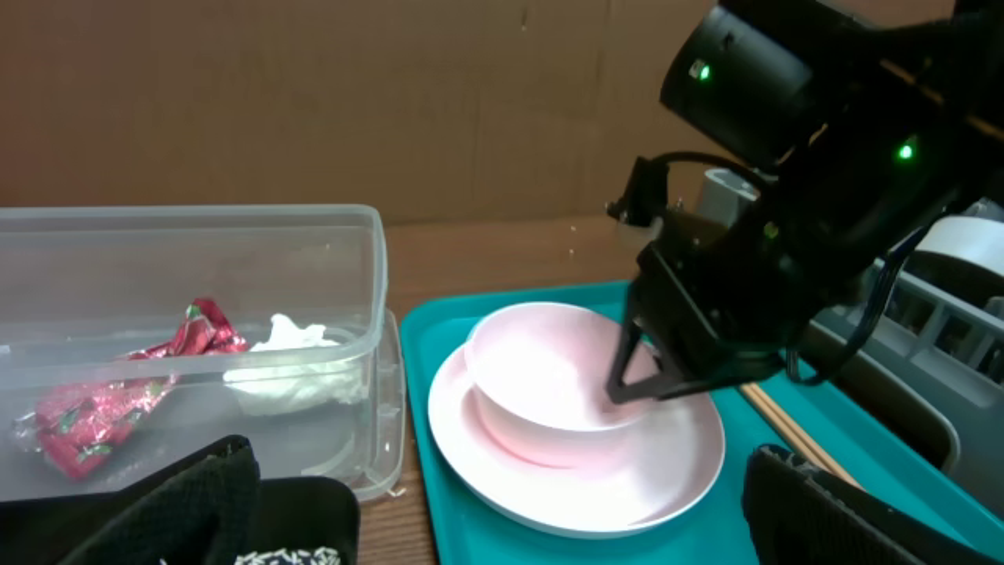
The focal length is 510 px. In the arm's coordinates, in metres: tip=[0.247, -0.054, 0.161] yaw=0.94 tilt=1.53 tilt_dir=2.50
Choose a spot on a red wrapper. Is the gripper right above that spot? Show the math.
Red wrapper: pixel (88, 415)
Where the gripper would land: below the picture
Offset right in the picture ≈ -0.201 m
Offset up in the picture ≈ 0.127 m
Picture right, in the arm's axes = (cos(yaw), sin(yaw)) = (cos(0.94), sin(0.94)) = (0.590, 0.808)
Picture up, in the arm's axes = (-sin(yaw), cos(yaw)) = (-0.808, 0.590)
Move = offset right · picture right + offset up · picture up = -0.201 · (0.590, 0.808) + 0.127 · (-0.808, 0.590) = (-0.221, -0.087) m
New position = tip + move = (0.247, -0.054) + (-0.221, -0.087) = (0.026, -0.141) m
Distance to move = √((-0.221)² + (-0.087)²) = 0.238 m
Lined up (within 0.02 m)? 0.238 ≥ 0.02, so no
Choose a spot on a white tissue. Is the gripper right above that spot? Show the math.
White tissue: pixel (276, 390)
Where the gripper would land: below the picture
Offset right in the picture ≈ -0.098 m
Offset up in the picture ≈ 0.115 m
Picture right, in the arm's axes = (cos(yaw), sin(yaw)) = (cos(0.94), sin(0.94)) = (0.590, 0.808)
Picture up, in the arm's axes = (-sin(yaw), cos(yaw)) = (-0.808, 0.590)
Move = offset right · picture right + offset up · picture up = -0.098 · (0.590, 0.808) + 0.115 · (-0.808, 0.590) = (-0.151, -0.011) m
New position = tip + move = (0.247, -0.054) + (-0.151, -0.011) = (0.096, -0.065) m
Distance to move = √((-0.151)² + (-0.011)²) = 0.151 m
Lined up (within 0.02 m)? 0.151 ≥ 0.02, so no
